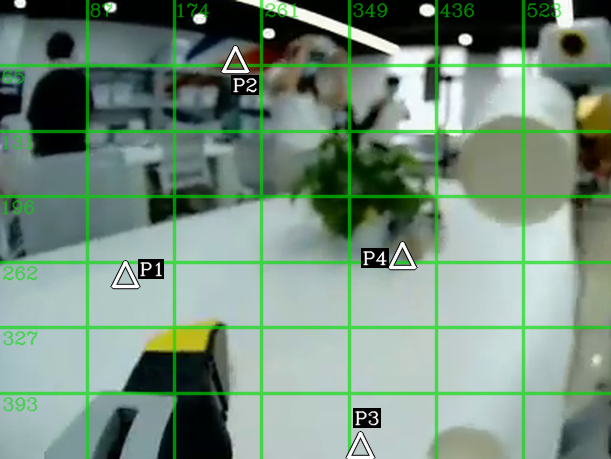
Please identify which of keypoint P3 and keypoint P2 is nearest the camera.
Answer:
Keypoint P3.
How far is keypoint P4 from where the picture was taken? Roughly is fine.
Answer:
About 35 in.
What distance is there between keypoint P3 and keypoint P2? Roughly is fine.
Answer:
About 245 in.
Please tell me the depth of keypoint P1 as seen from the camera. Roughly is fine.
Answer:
About 30 in.
